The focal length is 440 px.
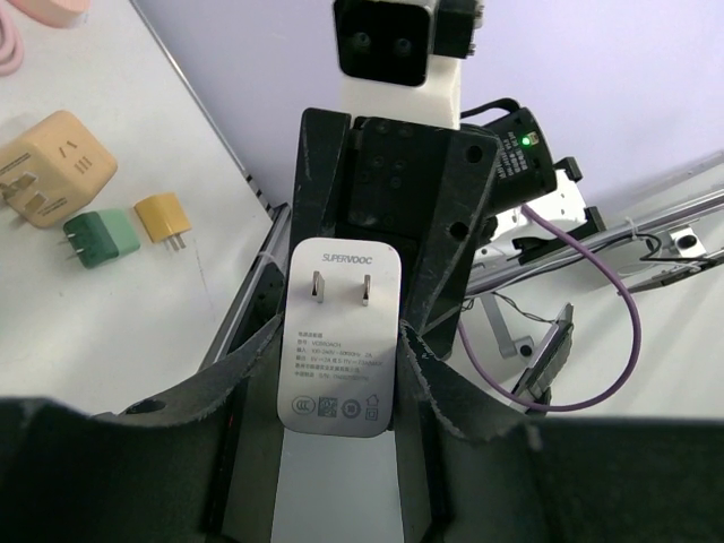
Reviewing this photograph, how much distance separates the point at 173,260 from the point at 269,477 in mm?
403

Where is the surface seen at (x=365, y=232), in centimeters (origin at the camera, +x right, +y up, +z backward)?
(0.3, 1.9, -20.5)

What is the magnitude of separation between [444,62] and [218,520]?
0.640 ft

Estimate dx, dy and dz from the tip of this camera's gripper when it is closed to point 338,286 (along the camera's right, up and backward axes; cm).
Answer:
(0.0, 1.4, 2.5)

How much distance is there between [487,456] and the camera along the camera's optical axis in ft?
0.15

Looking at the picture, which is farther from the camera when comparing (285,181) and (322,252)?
(285,181)

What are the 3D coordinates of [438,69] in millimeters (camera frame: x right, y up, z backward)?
(35, 93, -200)

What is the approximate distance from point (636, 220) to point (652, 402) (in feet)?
1.77

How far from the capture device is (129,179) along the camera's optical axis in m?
0.45

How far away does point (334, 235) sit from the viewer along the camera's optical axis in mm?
207

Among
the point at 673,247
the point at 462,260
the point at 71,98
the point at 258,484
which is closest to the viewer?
the point at 258,484

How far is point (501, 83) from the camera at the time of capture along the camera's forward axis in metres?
0.69

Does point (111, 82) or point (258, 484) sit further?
point (111, 82)

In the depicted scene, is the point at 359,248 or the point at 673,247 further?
the point at 673,247

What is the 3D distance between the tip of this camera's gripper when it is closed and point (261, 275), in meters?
0.48

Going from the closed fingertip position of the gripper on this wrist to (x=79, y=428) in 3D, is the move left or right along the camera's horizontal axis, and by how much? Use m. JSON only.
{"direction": "left", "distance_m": 0.019}

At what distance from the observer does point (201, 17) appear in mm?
650

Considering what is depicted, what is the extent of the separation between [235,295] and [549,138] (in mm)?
569

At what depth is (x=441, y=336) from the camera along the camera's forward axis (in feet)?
0.65

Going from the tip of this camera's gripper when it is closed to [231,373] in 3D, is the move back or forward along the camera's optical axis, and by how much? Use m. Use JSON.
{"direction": "back", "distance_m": 0.056}

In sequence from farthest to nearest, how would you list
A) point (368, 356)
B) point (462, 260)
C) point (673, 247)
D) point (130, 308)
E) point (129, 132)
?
point (673, 247), point (129, 132), point (130, 308), point (462, 260), point (368, 356)

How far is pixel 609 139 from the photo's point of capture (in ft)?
2.43

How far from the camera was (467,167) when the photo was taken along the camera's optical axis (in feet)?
0.58

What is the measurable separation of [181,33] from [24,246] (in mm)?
489

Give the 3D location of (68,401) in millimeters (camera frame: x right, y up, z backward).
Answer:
(-202, -88, -303)

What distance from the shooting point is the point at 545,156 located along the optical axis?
0.26m

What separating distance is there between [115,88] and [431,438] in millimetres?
549
